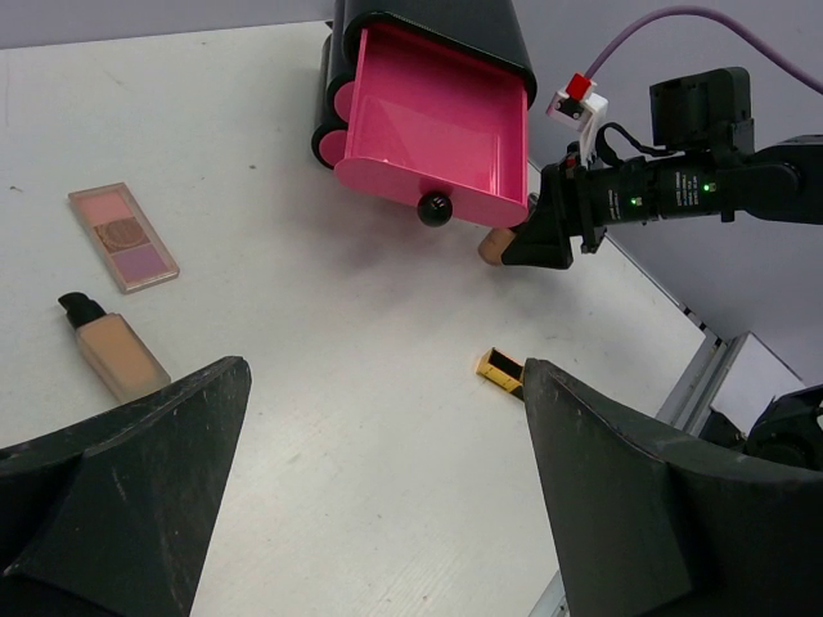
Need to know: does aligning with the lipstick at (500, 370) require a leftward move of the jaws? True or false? false
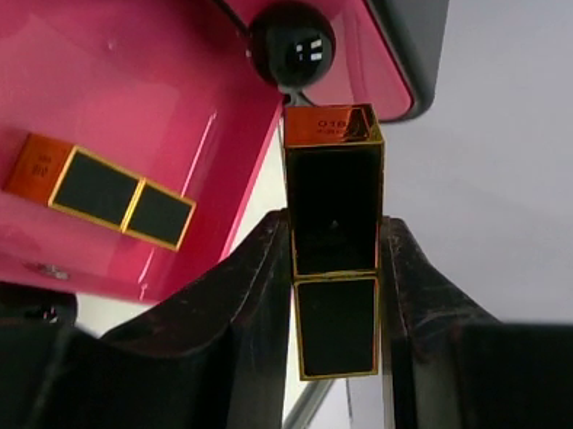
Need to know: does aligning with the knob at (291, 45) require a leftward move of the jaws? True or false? true
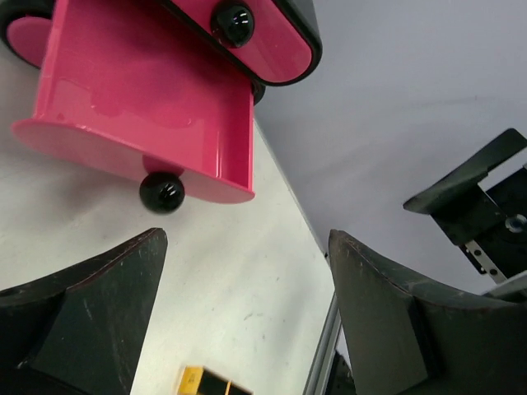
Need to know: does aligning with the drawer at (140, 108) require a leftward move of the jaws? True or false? true
